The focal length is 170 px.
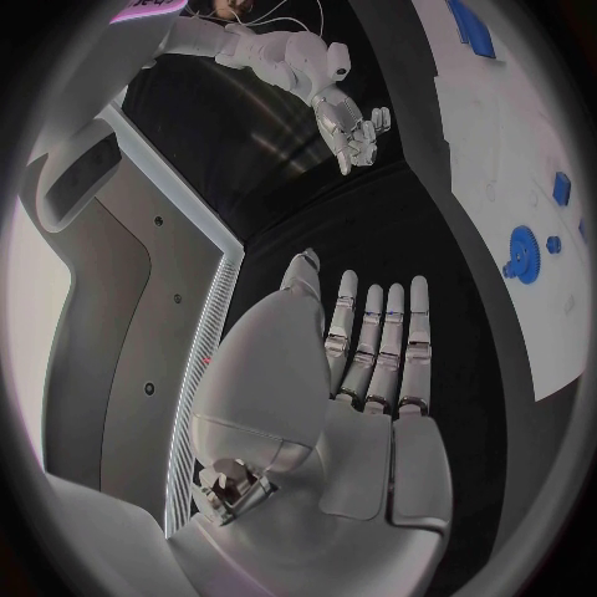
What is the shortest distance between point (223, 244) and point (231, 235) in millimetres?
130

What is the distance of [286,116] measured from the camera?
76.9 cm

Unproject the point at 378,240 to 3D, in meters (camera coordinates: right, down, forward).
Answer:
(0.386, -0.226, 0.741)

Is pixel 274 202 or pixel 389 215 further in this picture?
pixel 274 202

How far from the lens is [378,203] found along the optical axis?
80.9cm

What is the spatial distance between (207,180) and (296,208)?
2.515 ft

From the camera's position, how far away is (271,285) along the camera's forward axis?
1147 mm

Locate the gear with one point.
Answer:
[524, 261]

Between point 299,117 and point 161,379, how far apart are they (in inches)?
64.00

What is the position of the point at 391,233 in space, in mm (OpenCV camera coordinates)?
(441, -252, 707)

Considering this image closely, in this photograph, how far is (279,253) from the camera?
1220mm

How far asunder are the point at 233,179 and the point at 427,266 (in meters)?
1.33

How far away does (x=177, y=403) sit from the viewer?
934 millimetres

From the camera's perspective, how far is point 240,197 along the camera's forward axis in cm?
123.1

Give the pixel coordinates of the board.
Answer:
(498, 138)

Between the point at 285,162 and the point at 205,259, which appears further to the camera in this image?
the point at 205,259

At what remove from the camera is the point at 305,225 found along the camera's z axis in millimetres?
1141

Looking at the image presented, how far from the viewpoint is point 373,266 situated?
28.25 inches
